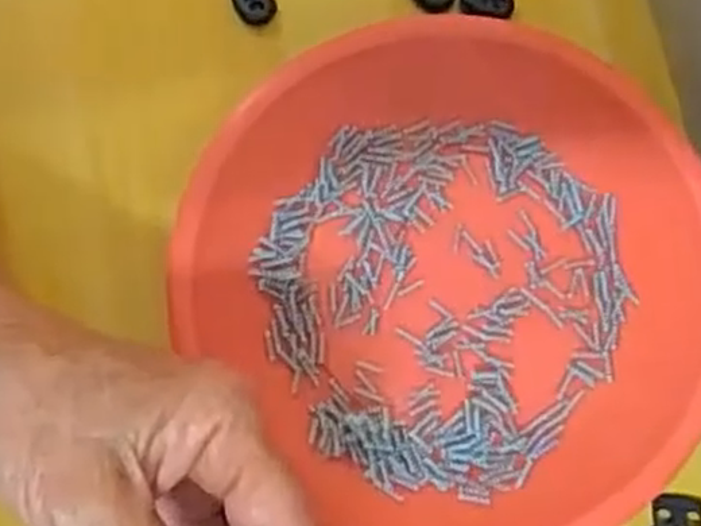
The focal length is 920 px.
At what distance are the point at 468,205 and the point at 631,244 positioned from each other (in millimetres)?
62

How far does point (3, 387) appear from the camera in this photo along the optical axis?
9.79 inches

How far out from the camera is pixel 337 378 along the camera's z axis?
34.2cm

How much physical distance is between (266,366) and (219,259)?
4.3cm

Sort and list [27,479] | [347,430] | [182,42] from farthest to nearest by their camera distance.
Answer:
1. [182,42]
2. [347,430]
3. [27,479]

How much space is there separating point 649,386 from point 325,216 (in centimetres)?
13.3

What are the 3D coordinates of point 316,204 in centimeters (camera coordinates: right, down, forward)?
(-1.3, -2.3, 35.4)

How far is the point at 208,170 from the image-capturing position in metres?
0.328

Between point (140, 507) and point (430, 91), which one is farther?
point (430, 91)

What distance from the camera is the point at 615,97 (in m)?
0.342

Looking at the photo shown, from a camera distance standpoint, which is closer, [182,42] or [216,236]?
[216,236]

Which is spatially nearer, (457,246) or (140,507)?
(140,507)

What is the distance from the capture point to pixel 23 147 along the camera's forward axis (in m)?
0.371

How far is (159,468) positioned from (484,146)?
179 mm

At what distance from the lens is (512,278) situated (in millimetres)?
347

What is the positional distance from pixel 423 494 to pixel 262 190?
125 mm

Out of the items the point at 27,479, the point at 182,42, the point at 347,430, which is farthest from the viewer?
the point at 182,42

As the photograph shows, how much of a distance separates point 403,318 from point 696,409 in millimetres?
106

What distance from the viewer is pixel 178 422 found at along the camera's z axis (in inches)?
10.00

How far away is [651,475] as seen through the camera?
0.308 m

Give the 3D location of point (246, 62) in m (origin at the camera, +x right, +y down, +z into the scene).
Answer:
(-0.043, -0.082, 0.373)

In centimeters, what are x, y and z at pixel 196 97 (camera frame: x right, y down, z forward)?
(-6.3, -6.7, 37.3)

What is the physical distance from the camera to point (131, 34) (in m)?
0.372
